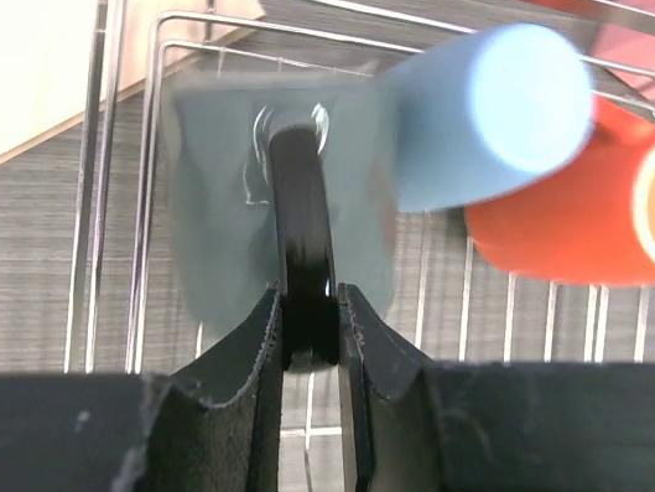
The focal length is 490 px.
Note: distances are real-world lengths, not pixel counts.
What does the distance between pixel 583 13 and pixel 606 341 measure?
237 millimetres

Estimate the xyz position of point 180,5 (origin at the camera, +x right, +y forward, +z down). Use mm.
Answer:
(-75, 243, -123)

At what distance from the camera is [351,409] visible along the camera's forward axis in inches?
3.72

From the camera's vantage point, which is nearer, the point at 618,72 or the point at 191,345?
the point at 191,345

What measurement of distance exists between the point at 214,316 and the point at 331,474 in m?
0.18

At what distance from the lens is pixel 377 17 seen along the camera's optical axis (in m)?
0.28

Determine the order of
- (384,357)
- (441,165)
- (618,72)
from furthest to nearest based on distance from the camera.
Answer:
(618,72) > (441,165) > (384,357)

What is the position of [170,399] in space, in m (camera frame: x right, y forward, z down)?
(-0.013, 0.040, 0.013)

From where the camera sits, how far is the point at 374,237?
183 mm

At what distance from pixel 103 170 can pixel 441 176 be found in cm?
17.1

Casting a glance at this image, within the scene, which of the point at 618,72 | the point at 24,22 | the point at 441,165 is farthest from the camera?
the point at 618,72

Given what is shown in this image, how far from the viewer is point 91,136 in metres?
0.24

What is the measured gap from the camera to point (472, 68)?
160 mm

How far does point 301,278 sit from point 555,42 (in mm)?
121

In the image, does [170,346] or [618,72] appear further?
[618,72]

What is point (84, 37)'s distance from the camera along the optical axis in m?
0.23

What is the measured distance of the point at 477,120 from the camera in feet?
0.53

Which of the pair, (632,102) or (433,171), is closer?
(433,171)

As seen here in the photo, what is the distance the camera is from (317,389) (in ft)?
0.94

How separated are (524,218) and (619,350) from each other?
18.5 cm

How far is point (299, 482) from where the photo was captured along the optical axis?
28.8 centimetres

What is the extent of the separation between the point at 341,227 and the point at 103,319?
15.3cm

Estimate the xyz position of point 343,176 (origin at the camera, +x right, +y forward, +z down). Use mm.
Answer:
(6, 175, -25)
